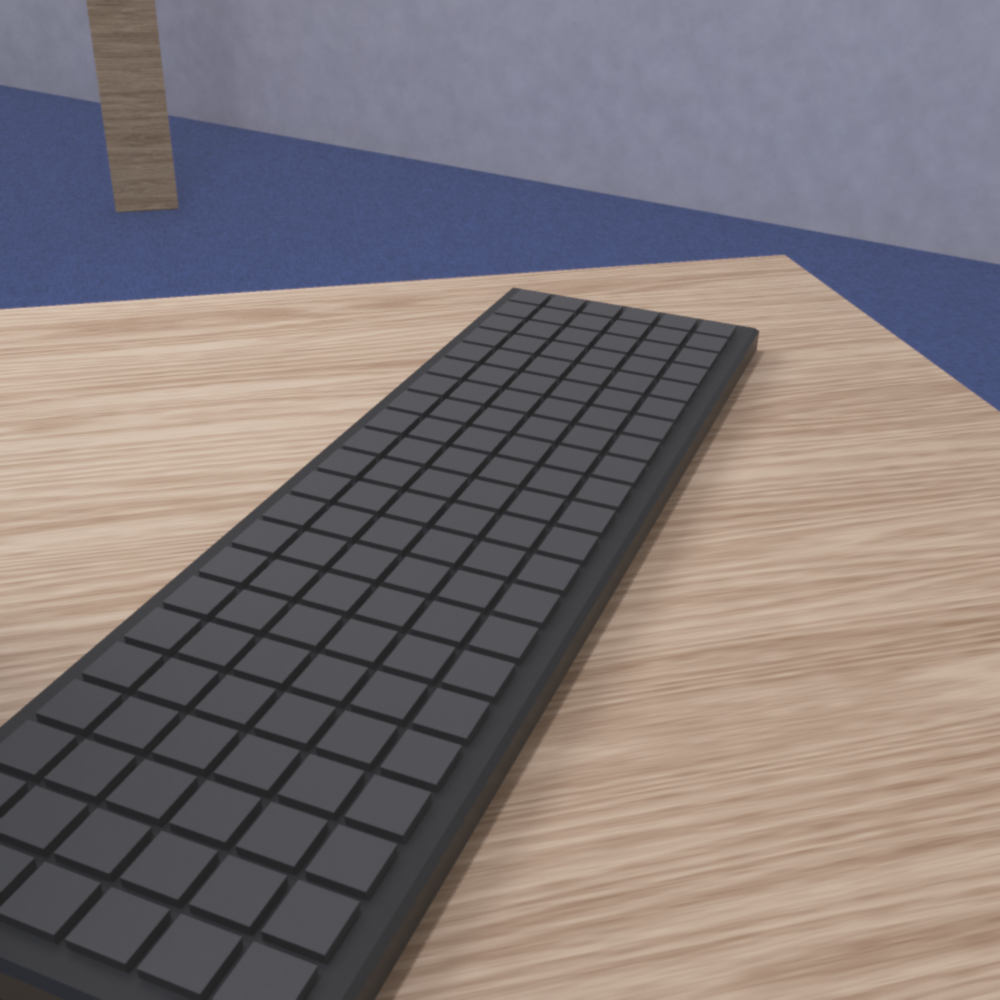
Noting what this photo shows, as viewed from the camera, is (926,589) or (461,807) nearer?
(461,807)

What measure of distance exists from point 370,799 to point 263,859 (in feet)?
0.10

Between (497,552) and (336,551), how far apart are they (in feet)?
0.17

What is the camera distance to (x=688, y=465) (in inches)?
19.23

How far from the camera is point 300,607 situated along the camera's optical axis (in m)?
0.37

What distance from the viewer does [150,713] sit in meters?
0.33

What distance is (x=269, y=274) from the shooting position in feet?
8.94

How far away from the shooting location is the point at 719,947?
0.29m

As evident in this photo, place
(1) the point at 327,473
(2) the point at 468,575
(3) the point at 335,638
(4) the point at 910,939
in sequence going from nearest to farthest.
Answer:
1. (4) the point at 910,939
2. (3) the point at 335,638
3. (2) the point at 468,575
4. (1) the point at 327,473

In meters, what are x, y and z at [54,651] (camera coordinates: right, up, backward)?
(-0.139, -0.047, -0.379)

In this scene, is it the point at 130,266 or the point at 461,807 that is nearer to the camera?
the point at 461,807

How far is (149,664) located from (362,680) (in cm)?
6.1

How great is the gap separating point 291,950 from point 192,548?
195 millimetres

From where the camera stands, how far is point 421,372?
0.53 m

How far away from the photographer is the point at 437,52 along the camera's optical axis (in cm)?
339.8

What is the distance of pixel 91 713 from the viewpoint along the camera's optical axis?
1.080 feet

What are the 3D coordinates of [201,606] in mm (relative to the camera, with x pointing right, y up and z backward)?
(-92, -33, -373)
